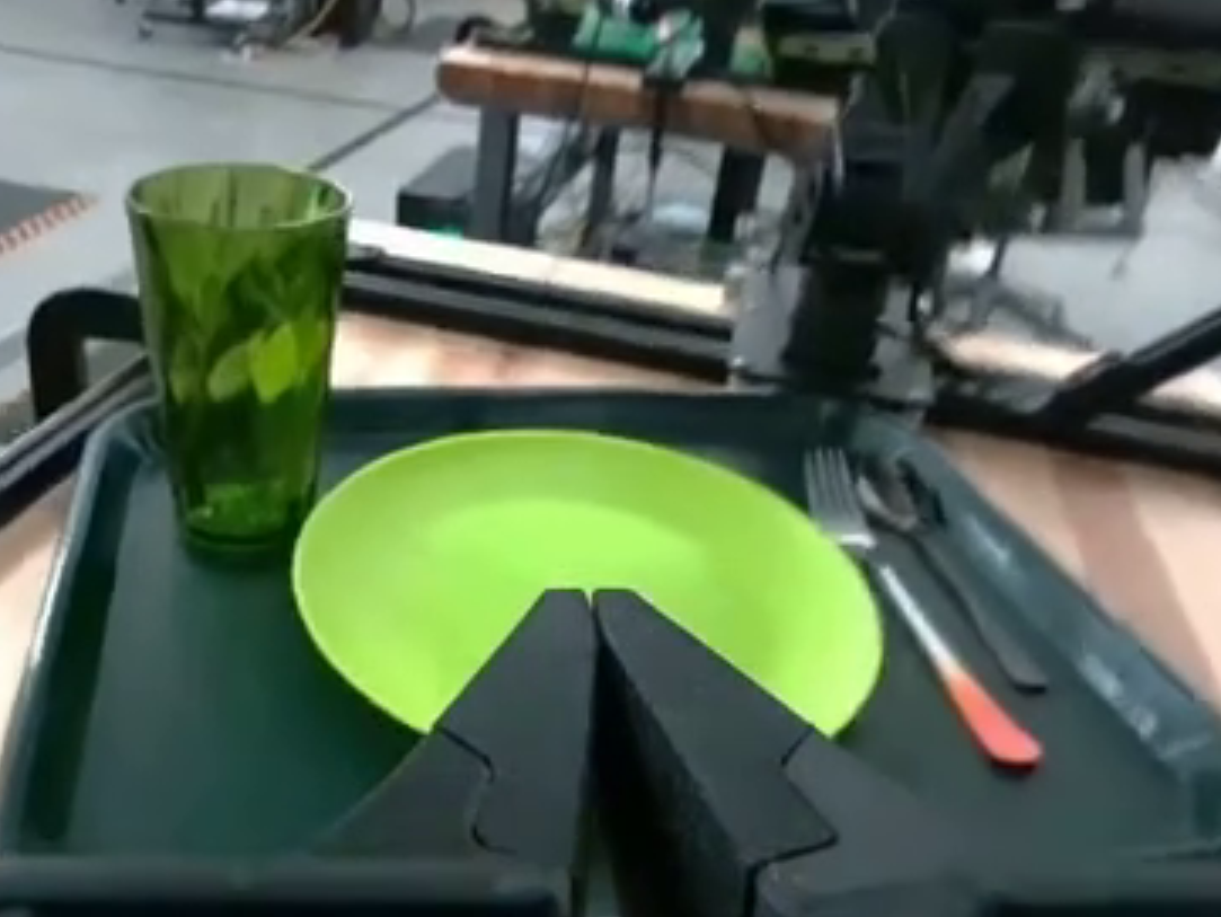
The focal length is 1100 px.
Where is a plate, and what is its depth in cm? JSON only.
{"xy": [485, 516], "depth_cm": 53.0}
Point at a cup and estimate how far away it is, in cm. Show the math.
Location: (262, 397)
Edges: (240, 167), (240, 553)
Size in the image = 553 - 167 = 386 px
Real size: about 17.1 cm
Distance = focal length * real size / size in the image = 1100 * 17.1 / 386 = 48.7 cm
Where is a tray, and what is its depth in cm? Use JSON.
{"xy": [201, 746], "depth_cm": 39.1}
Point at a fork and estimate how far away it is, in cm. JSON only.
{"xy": [833, 495], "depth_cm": 58.4}
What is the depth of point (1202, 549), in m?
0.578
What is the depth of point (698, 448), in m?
0.628
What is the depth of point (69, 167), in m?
3.857
